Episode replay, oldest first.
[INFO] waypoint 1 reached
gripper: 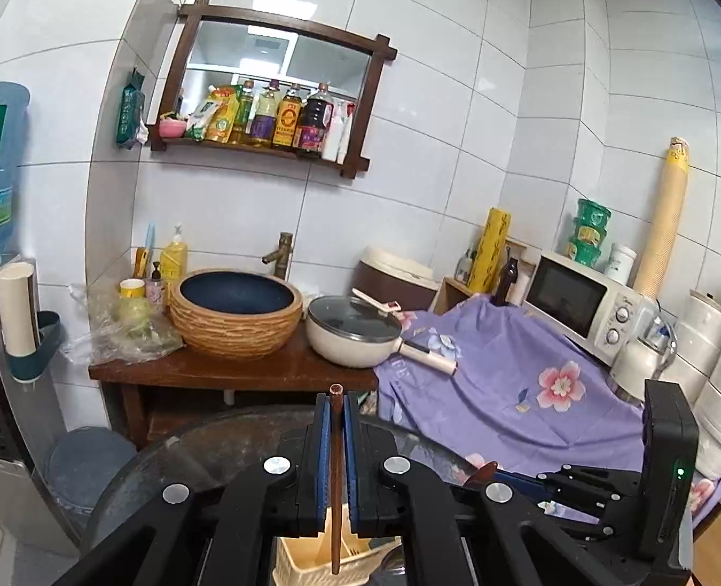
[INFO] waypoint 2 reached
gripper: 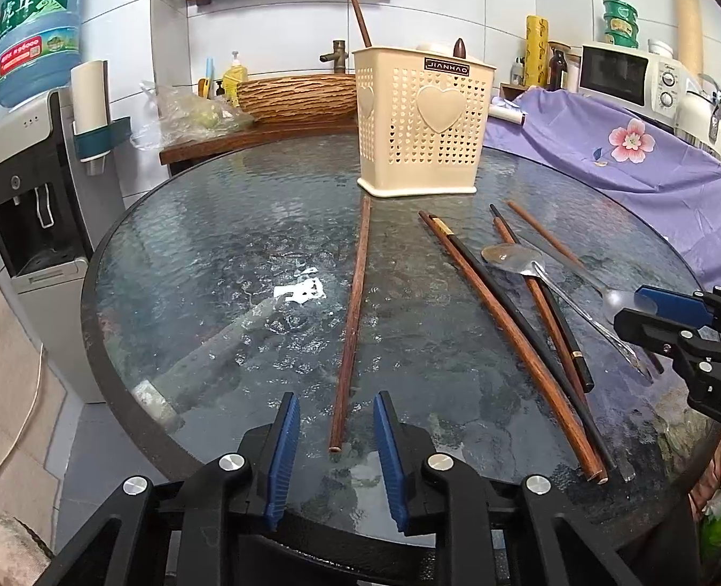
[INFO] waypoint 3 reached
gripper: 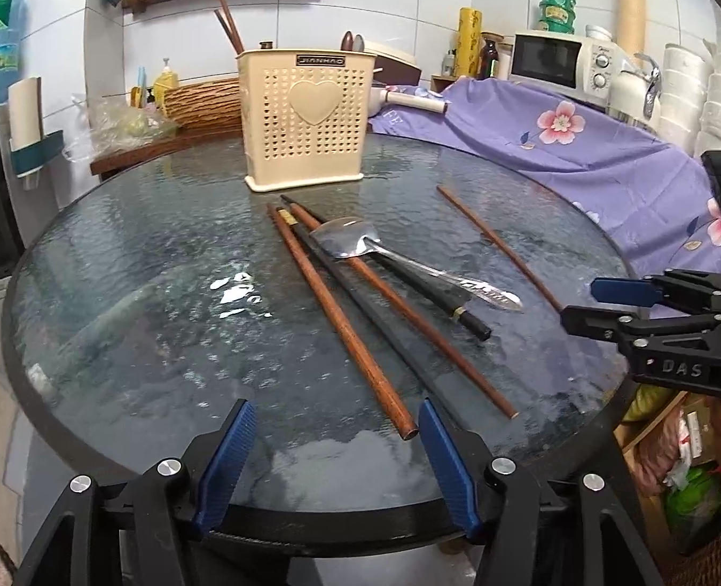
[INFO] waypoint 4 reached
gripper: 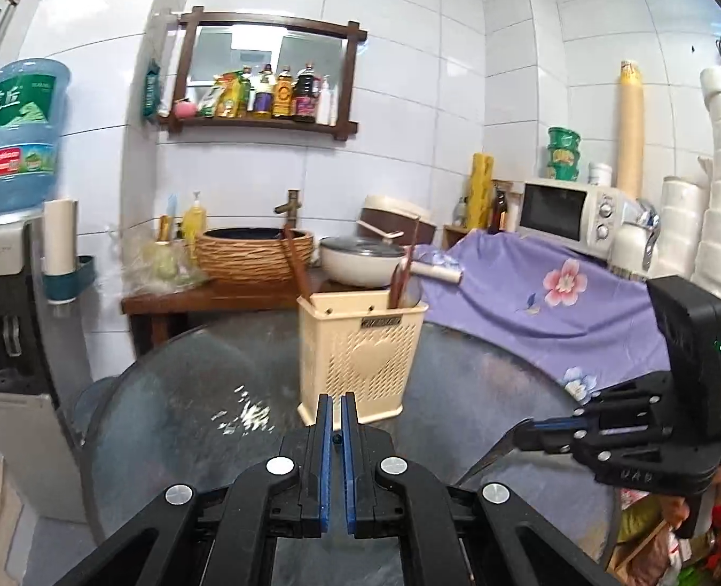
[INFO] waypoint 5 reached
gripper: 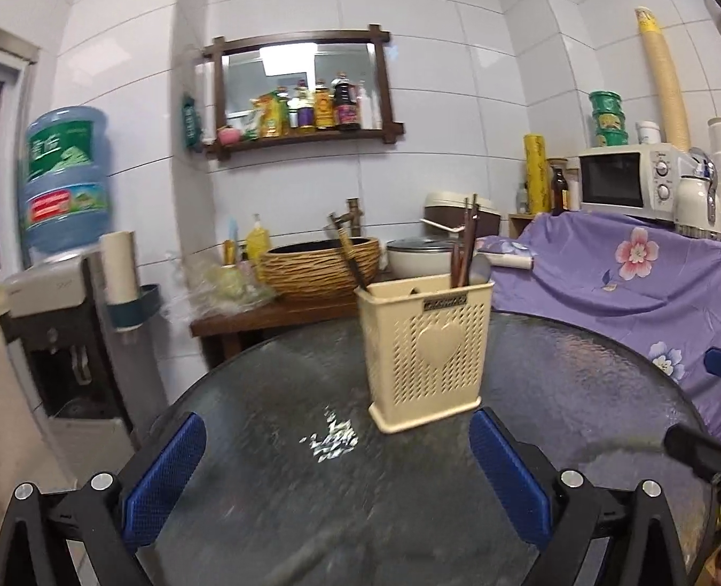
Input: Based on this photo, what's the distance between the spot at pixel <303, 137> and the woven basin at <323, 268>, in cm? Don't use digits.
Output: fifty-eight centimetres
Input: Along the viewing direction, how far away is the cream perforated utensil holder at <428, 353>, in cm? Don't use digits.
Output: thirty-three centimetres
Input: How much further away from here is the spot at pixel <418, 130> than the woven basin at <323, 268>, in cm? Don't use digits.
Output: thirty-eight centimetres
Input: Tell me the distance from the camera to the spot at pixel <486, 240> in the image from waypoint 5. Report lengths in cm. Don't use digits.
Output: one hundred six centimetres
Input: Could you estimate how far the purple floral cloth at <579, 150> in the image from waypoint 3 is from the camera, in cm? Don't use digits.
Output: sixty-nine centimetres
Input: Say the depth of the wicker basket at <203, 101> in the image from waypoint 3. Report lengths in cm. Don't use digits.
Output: sixty-eight centimetres
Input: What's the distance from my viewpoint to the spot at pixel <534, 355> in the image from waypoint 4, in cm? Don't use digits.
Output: eighty-five centimetres
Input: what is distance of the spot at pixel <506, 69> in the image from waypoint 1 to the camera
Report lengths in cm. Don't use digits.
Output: one hundred eighteen centimetres
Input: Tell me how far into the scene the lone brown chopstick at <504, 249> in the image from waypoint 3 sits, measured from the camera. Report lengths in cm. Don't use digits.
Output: twenty-seven centimetres
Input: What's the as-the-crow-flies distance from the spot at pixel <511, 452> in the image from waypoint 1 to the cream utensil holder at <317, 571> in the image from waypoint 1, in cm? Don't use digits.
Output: seventy-six centimetres
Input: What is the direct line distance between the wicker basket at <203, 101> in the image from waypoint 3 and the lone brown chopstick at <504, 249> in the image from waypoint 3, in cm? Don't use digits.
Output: eighty-two centimetres
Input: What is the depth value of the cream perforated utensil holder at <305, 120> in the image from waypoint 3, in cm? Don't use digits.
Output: thirty centimetres
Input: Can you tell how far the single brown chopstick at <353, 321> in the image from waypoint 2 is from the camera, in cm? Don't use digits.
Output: seventeen centimetres
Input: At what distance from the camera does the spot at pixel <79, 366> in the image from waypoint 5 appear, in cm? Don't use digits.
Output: fifty-eight centimetres
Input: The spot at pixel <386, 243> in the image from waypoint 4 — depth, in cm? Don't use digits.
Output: one hundred eight centimetres
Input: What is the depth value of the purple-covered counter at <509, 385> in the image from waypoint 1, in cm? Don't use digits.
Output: ninety-five centimetres
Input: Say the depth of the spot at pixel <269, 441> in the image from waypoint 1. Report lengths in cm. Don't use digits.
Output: fifty-eight centimetres
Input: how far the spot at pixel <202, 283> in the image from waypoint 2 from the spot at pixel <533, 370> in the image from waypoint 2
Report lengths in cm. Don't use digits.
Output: twenty-one centimetres
